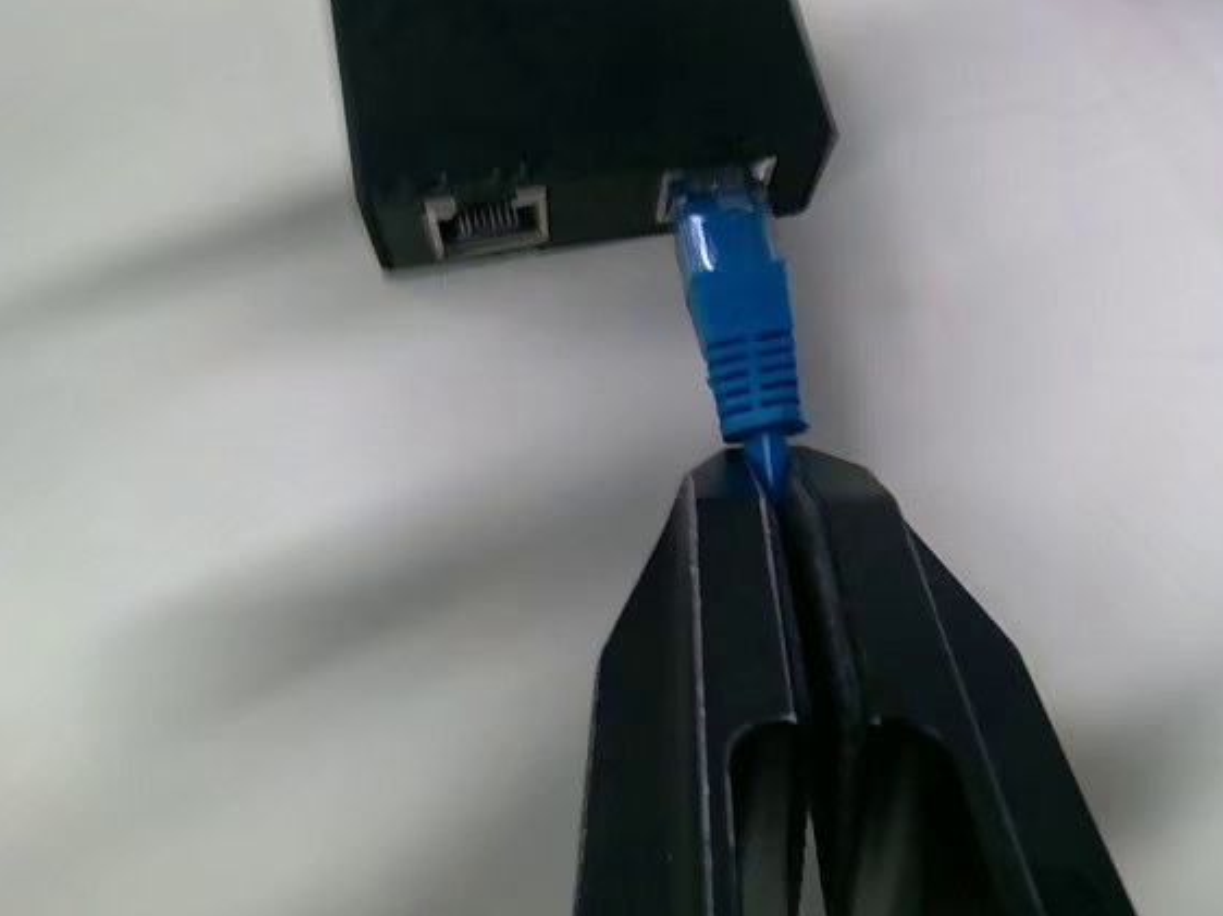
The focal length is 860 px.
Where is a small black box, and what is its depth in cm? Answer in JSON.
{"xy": [534, 70], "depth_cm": 10.0}
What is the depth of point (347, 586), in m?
0.098
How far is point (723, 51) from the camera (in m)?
0.104
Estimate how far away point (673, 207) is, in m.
0.103
